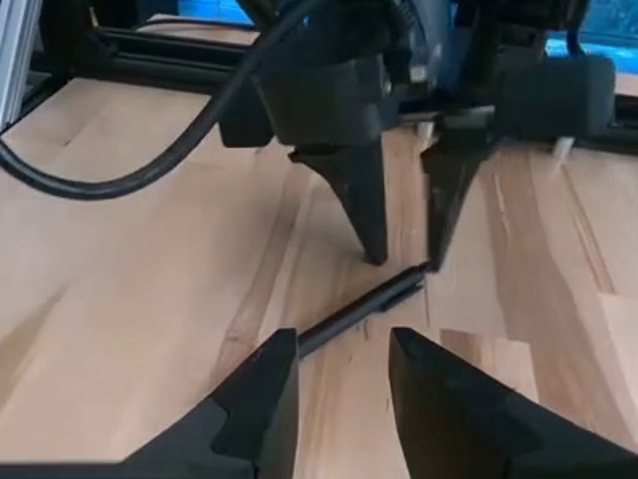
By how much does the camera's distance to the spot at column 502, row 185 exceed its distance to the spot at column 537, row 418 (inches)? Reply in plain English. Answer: The extra depth of the spot at column 502, row 185 over the spot at column 537, row 418 is 11.9 in.
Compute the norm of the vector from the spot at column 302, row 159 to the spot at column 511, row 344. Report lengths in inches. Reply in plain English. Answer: The distance from the spot at column 302, row 159 to the spot at column 511, row 344 is 5.4 in.
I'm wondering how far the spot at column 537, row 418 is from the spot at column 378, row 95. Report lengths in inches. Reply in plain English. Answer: In the real scene, the spot at column 378, row 95 and the spot at column 537, row 418 are separated by 6.0 in, point to point.
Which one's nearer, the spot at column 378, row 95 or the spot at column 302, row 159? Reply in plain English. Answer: Of the spot at column 378, row 95 and the spot at column 302, row 159, the shallower in depth is the spot at column 378, row 95.
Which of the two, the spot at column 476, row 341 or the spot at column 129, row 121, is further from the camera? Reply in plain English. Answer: Comparing the spot at column 129, row 121 and the spot at column 476, row 341, the more distant object is the spot at column 129, row 121.
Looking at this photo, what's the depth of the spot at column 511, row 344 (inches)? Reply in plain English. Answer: In this image, the depth of the spot at column 511, row 344 is roughly 10.1 in.
